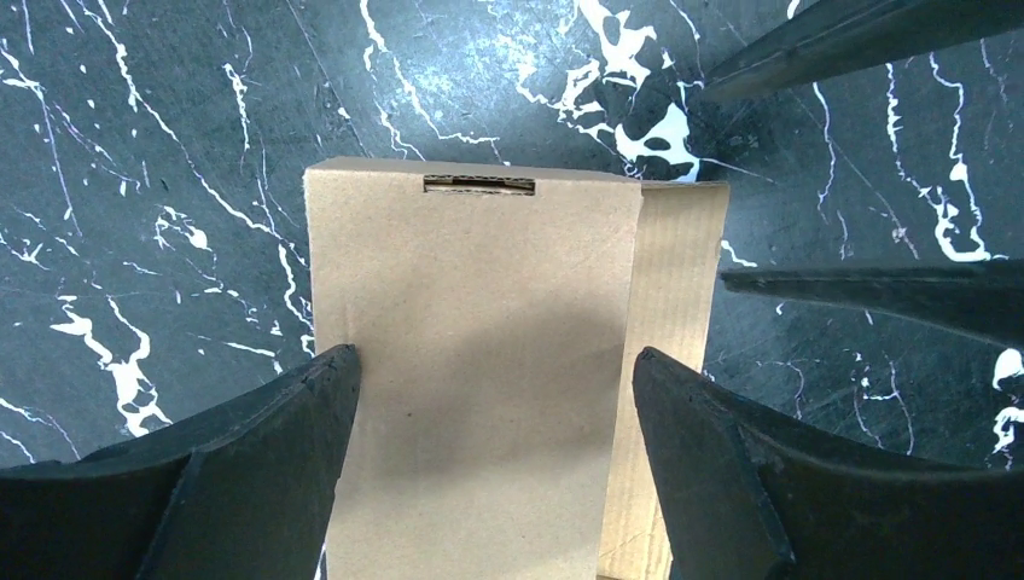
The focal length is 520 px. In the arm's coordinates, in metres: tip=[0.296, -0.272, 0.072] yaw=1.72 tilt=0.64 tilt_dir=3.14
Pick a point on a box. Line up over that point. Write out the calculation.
Box: at (478, 262)
Where the gripper would land: (493, 353)
Gap right in the image ≈ -0.004 m
Gap up in the image ≈ 0.027 m
Image right, in the arm's axes = (cos(yaw), sin(yaw)) = (cos(1.72), sin(1.72)) = (-0.149, 0.989)
Image up, in the arm's axes = (-sin(yaw), cos(yaw)) = (-0.989, -0.149)
Move = gap right × image right + gap up × image up = -0.004 × (-0.149, 0.989) + 0.027 × (-0.989, -0.149) = (-0.026, -0.008) m
Target = tip + move = (0.296, -0.272) + (-0.026, -0.008) = (0.270, -0.280) m
Distance to move = √((-0.026)² + (-0.008)²) = 0.027 m
Lined up before moving (within 0.02 m)? 0.027 ≥ 0.02, so no
